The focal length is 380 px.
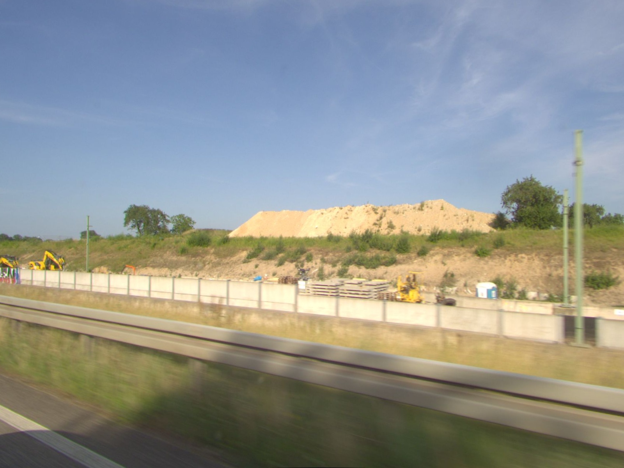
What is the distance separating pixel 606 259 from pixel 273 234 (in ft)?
178

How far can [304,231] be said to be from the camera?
7463 centimetres

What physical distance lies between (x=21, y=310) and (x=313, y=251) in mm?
51343

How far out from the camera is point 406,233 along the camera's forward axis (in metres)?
61.3

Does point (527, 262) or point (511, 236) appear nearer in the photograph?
point (527, 262)

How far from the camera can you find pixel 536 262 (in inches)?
1544

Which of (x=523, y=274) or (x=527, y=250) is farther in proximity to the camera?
(x=527, y=250)

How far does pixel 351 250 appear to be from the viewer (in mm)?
53556

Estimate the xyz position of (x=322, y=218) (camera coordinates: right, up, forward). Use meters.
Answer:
(2.18, 3.05, 76.72)

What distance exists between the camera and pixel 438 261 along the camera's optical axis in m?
44.8

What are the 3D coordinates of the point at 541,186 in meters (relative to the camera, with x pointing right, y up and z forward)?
(37.03, 7.42, 61.44)

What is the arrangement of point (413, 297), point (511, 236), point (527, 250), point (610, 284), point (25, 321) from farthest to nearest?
point (511, 236)
point (527, 250)
point (610, 284)
point (413, 297)
point (25, 321)

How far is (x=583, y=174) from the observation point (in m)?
13.7

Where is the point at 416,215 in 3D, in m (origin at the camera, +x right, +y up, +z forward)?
(18.21, 2.99, 66.22)

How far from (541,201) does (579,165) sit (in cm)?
5252

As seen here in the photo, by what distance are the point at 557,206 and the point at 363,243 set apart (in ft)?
112

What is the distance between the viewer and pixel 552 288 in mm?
34691

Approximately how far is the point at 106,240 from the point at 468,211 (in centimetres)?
7381

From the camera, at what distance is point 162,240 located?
233 ft

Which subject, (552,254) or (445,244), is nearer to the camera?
(552,254)

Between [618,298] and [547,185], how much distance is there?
3301 centimetres

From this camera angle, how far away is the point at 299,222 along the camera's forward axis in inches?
3059

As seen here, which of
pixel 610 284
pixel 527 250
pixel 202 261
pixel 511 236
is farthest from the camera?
pixel 202 261
